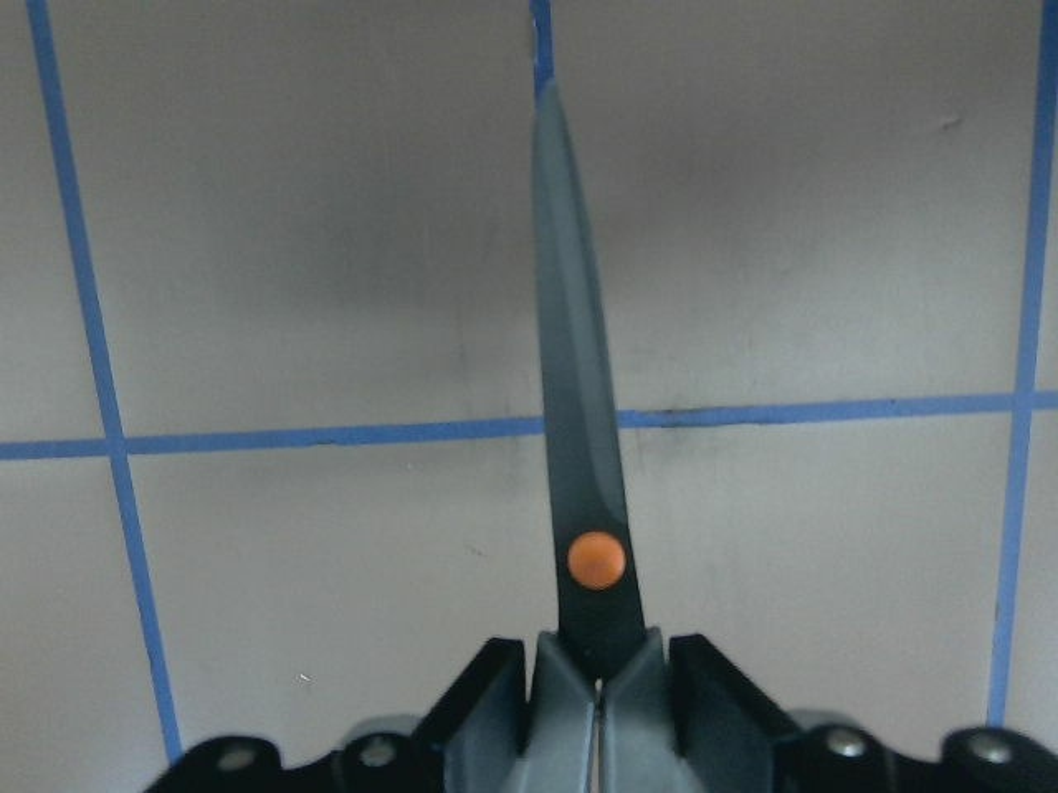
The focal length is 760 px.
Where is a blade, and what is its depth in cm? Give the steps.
Pixel: (600, 623)
Edge pixels: (543, 383), (611, 378)
Apparent size = sqrt((611 - 543)**2 + (383 - 378)**2) = 68 px
True size ~ 1.4 cm
Depth = focal length * true size / apparent size = 760 * 1.4 / 68 = 15.6 cm
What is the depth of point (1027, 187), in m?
0.371
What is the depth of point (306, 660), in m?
0.434
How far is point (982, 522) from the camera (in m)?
0.408
